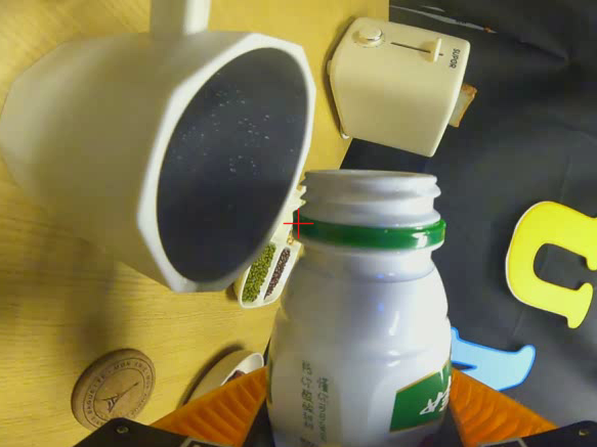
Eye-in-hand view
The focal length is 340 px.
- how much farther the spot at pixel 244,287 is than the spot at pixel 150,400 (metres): 0.117
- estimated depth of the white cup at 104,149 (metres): 0.063
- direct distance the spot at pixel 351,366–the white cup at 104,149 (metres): 0.082
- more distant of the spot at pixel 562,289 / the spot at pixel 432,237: spot at pixel 562,289
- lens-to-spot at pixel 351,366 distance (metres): 0.075
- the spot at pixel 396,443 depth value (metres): 0.077
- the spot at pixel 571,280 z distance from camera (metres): 0.603
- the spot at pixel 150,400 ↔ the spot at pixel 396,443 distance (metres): 0.273
